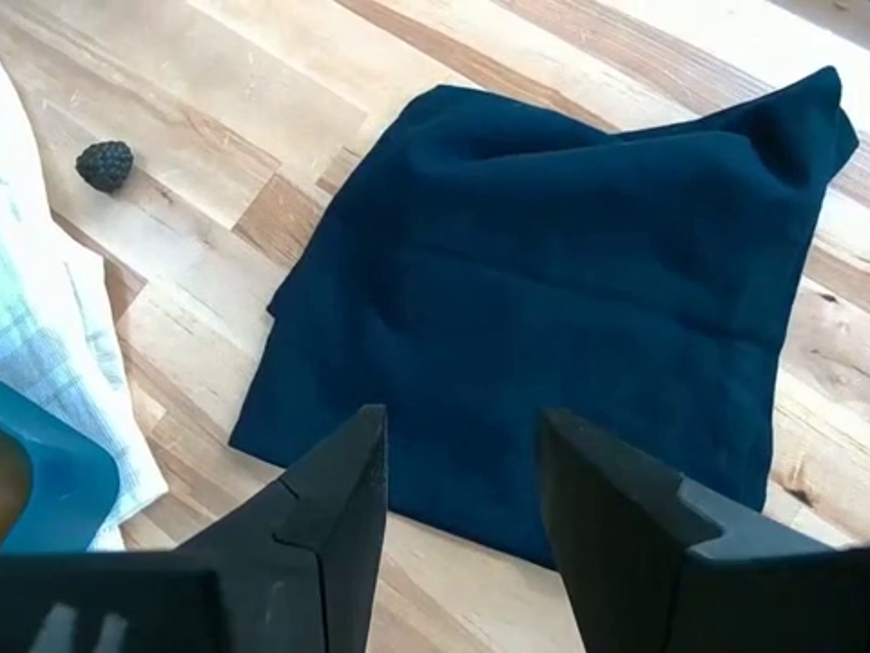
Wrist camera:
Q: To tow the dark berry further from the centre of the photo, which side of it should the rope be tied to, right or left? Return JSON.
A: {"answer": "left"}
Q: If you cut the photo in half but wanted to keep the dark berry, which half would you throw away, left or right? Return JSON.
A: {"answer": "right"}
